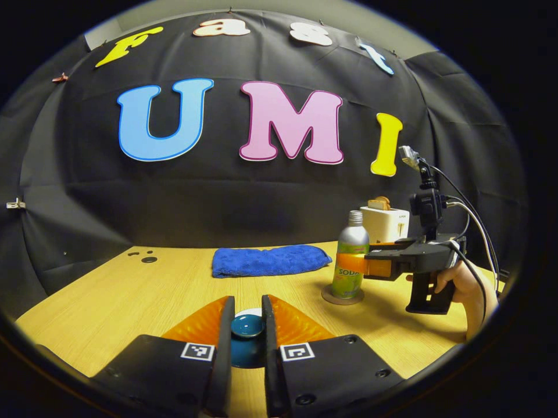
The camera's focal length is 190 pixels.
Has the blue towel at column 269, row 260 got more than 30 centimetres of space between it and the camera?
yes
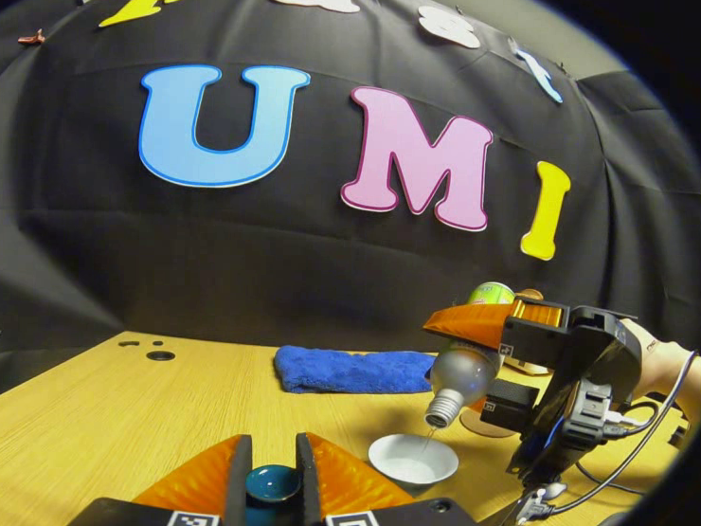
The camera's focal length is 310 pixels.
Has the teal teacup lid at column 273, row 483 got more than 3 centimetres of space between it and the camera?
yes
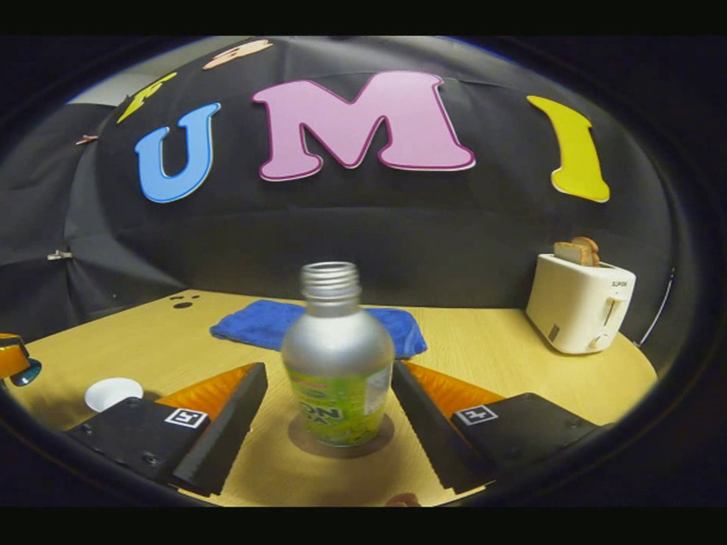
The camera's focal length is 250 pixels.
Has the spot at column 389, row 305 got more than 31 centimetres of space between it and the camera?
yes
